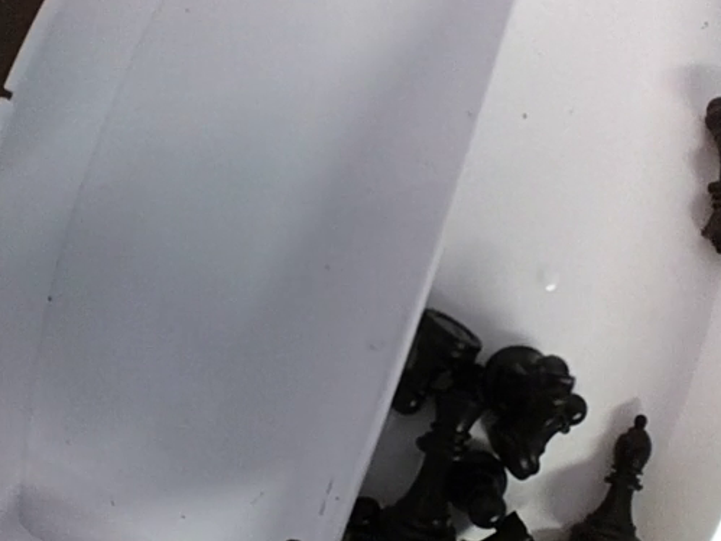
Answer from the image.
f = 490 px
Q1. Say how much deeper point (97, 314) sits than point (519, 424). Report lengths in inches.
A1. 0.8 inches

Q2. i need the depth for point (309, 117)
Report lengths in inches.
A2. 4.8 inches

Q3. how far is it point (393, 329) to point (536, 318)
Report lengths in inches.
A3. 1.4 inches

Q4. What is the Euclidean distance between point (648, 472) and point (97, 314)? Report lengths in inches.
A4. 6.3 inches

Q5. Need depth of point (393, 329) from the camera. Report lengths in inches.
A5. 4.5 inches

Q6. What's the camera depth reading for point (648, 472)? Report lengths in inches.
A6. 4.3 inches

